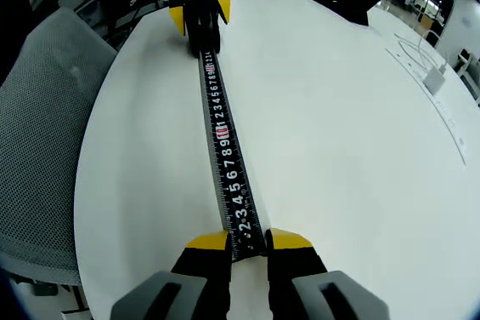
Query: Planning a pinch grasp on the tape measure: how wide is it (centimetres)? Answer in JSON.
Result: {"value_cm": 2.5}
